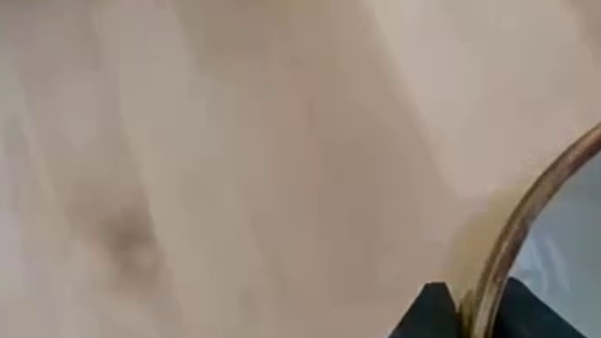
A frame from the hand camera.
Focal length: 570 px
(1) How do the spot at pixel (221, 53) and the spot at pixel (464, 149) compare, which is closer to the camera?
Solution: spot at pixel (464, 149)
(2) What's the depth to the spot at pixel (175, 259)? Answer in centimetres.
Solution: 29.0
(3) For this image, determine the depth of the spot at pixel (92, 153). Answer in centimetres.
Solution: 32.3
(4) From the camera's point of view, is the spot at pixel (561, 119) more than 40 centimetres away? Reply YES or NO.
Solution: NO
(5) camera to the spot at pixel (273, 161) distance pls
Answer in centimetres.
Solution: 29.2
(6) Guess how far the spot at pixel (425, 177) is from the lens. Answer in centimetres.
Solution: 26.8
